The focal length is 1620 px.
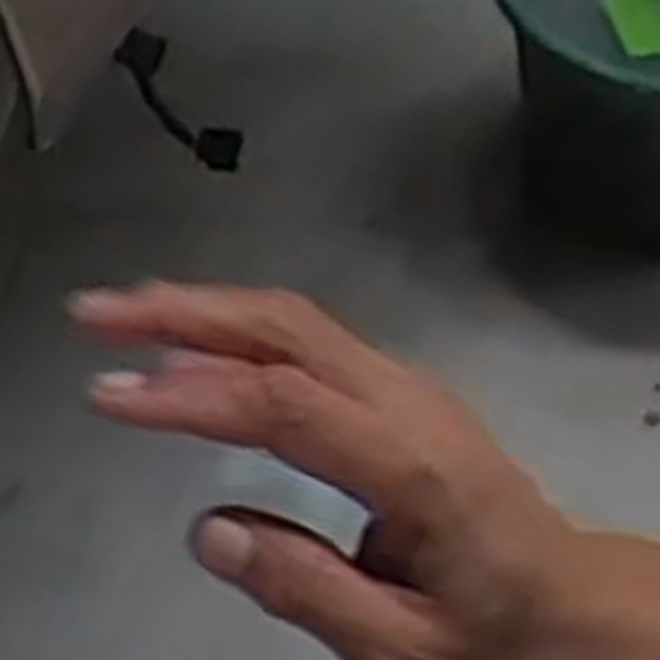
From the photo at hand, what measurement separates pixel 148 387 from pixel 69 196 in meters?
0.85

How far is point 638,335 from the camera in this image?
1.21 meters

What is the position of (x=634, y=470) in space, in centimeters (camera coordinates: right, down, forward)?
(20.7, 9.6, 111.3)

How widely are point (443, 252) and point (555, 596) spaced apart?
90.9 centimetres

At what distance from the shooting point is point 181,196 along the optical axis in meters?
1.21

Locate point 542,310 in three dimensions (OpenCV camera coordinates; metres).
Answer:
(0.161, -0.015, 1.243)

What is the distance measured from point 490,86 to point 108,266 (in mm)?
328

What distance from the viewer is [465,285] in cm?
124.3

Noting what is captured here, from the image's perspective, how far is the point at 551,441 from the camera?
3.709ft

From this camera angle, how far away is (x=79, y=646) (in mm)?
1068

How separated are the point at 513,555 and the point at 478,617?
1.7 centimetres

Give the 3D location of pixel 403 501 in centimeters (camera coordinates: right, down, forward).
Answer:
(1.7, 3.9, 36.9)

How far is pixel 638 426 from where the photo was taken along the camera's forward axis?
3.781 feet

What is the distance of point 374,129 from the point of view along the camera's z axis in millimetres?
1309

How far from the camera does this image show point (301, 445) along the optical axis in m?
0.37

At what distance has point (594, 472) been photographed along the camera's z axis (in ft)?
3.65

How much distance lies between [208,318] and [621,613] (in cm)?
12.6

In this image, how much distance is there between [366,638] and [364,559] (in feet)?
0.07
